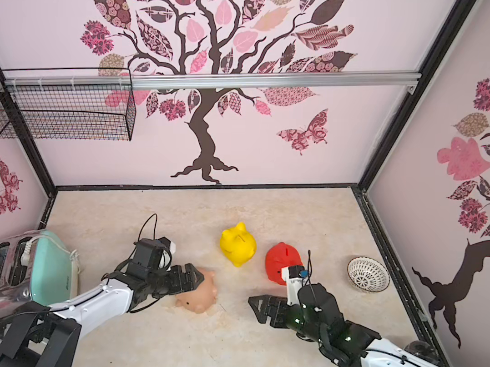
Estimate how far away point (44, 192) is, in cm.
123.7
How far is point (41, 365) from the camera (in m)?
0.44
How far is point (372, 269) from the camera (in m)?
0.98
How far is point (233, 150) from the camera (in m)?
1.19
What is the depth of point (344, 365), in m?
0.60
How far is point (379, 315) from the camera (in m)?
0.93
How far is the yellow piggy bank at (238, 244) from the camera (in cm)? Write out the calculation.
Opposite edges: (226, 227), (249, 261)
True span: about 11.9 cm
Span in the image = sqrt((249 - 226)^2 + (261 - 227)^2) = 41 px
Focal length: about 330 px
Distance from the camera = focal length * true span / span in the image = 330 * 11.9 / 41 = 95.8 cm
